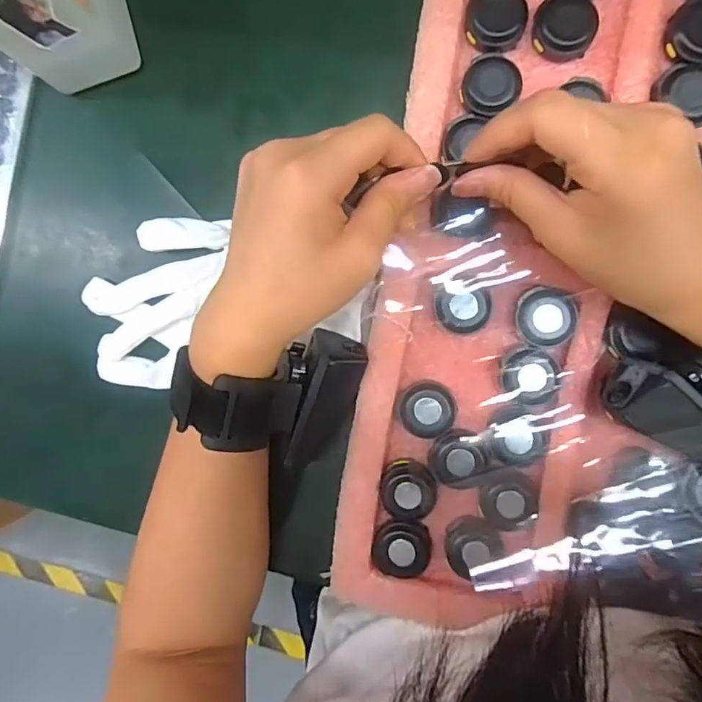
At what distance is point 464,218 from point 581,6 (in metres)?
0.114

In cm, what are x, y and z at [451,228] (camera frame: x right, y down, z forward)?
(5.1, -6.3, 27.5)

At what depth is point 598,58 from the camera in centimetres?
26.8

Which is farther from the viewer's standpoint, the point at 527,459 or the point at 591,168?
the point at 527,459

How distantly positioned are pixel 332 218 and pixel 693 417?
6.81 inches

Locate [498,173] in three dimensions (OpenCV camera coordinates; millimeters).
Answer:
(59, -72, 215)

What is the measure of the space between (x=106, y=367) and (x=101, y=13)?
18.8 centimetres

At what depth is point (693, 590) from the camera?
27.4 cm

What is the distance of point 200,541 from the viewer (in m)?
0.263

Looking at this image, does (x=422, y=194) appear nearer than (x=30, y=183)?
Yes

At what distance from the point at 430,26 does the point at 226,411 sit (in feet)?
0.698

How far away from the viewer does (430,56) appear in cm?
26.6

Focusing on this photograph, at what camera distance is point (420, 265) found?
278 millimetres

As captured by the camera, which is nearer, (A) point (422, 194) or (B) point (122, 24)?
(A) point (422, 194)

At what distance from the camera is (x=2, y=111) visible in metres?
0.311

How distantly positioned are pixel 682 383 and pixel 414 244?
13.4cm

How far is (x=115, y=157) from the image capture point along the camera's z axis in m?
0.312

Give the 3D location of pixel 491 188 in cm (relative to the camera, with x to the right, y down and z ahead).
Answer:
(5.7, -6.6, 21.8)

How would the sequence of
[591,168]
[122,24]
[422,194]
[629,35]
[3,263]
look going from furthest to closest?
1. [3,263]
2. [122,24]
3. [629,35]
4. [422,194]
5. [591,168]

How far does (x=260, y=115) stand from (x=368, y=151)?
13.5cm

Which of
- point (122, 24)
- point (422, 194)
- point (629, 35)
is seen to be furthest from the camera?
point (122, 24)

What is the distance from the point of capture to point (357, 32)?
0.958 ft

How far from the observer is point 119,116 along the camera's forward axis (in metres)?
0.311
